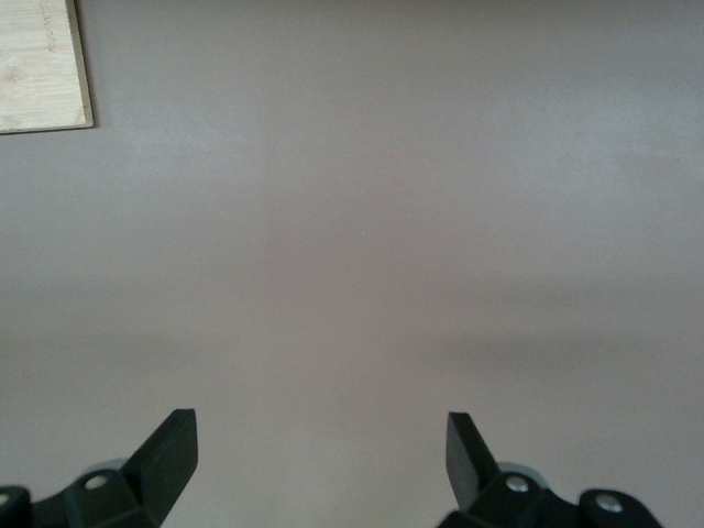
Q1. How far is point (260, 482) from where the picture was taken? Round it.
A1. That's 63cm.

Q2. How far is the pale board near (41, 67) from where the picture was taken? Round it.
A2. That's 52cm.

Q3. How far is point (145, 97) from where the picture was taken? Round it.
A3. That's 54cm.

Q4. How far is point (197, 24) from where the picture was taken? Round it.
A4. That's 52cm.

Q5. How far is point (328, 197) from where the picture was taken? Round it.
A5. That's 56cm.

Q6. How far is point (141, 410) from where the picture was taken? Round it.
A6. That's 61cm.

